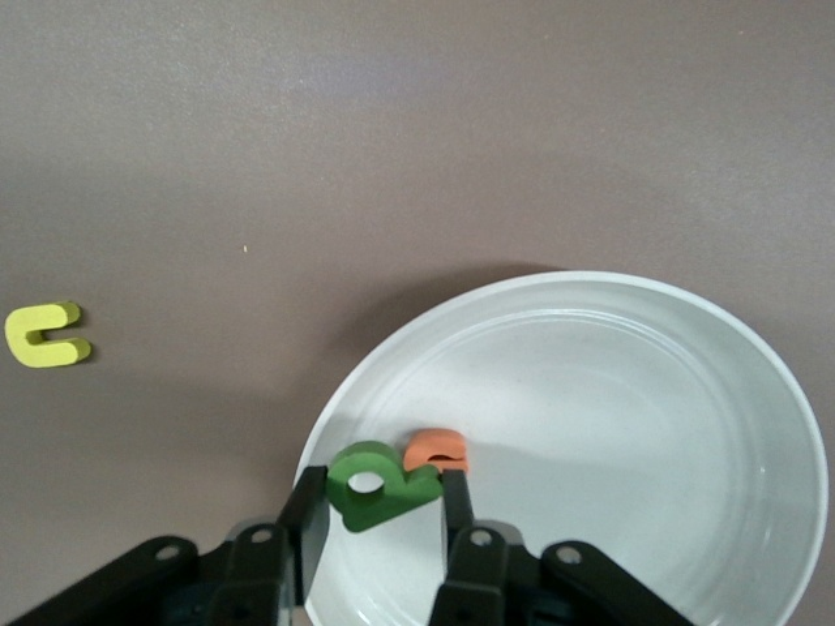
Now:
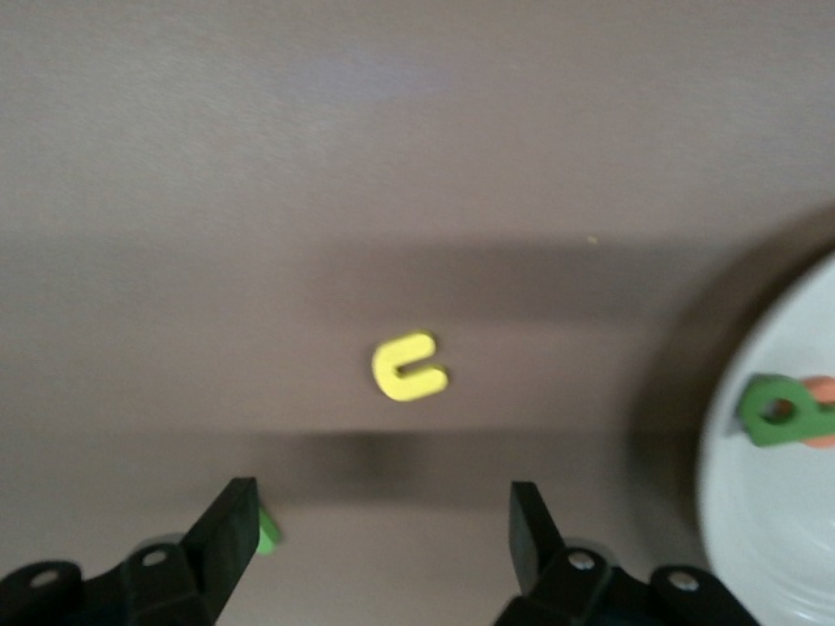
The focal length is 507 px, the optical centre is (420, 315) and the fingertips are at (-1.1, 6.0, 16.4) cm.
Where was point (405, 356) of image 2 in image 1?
[39, 324]
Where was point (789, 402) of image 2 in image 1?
[376, 474]
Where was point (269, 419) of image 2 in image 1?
out of view
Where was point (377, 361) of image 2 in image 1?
[11, 325]
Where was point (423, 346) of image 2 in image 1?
[56, 316]
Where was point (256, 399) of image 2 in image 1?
out of view
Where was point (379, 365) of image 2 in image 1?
[11, 329]
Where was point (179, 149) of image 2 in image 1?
out of view
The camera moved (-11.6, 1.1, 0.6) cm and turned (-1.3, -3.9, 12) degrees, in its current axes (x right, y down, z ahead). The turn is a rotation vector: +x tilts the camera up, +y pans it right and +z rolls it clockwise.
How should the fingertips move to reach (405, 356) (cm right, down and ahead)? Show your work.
Match in image 1: (39, 324)
Lens distortion: small
Corrected for the turn = (39, 324) rotated by (1.3, 3.9, -12) degrees = (99, 384)
Parallax in x = 99 - 405 = -306 px
Pixels from centre = 99 - 420 = -321 px
Depth = (focal length * move right - pixels from centre * move ahead) / parallax = (507 * (-11.6) - (-321) * 0.6) / (-306) = (-5881.2 - (-192.6)) / (-306) = -5688.6 / (-306) = 18.6 cm
Right of the camera = (x - centre x) * depth / focal length = (405 - 420) * 18.6 / 507 = -0.6 cm
Down from the camera = (y - centre y) * depth / focal length = (356 - 315) * 18.6 / 507 = 1.5 cm
Offset = (right, down, depth) - fingertips = (-0.6, 1.5, 18.6) - (-1.1, 6.0, 16.4) = (0.5, -4.5, 2.2) cm
Between the fingers? no
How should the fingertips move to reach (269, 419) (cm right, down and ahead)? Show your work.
Match in image 1: out of view, so can't triangulate
Estimated depth ~ 19.6 cm
Right of the camera = (x - centre x) * depth / focal length = (269 - 420) * 19.6 / 507 = -5.8 cm
Down from the camera = (y - centre y) * depth / focal length = (419 - 315) * 19.6 / 507 = 4.0 cm
Offset = (right, down, depth) - fingertips = (-5.8, 4.0, 19.6) - (-1.1, 6.0, 16.4) = (-4.7, -2.0, 3.2) cm
Between the fingers? no
